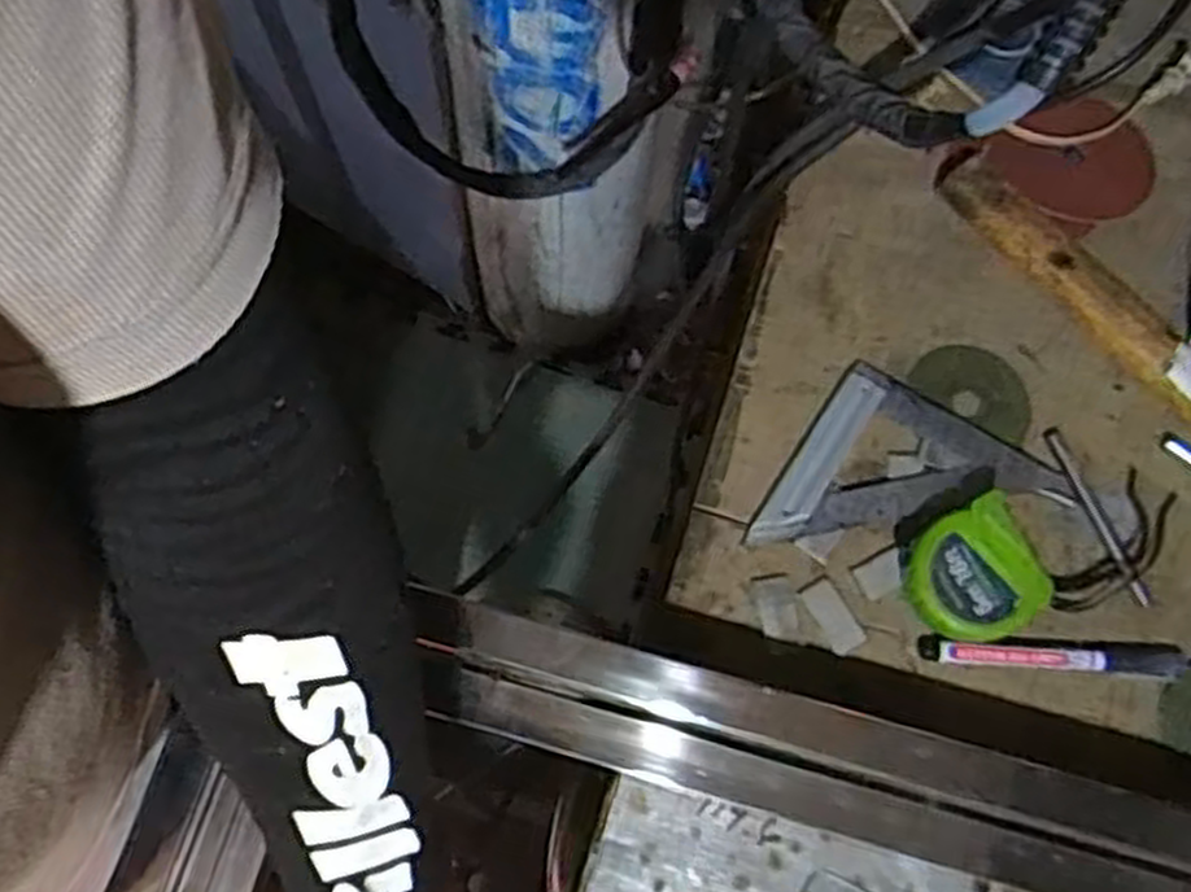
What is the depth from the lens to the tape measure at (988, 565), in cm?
52.1
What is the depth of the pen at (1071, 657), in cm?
52.5
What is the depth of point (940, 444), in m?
0.55
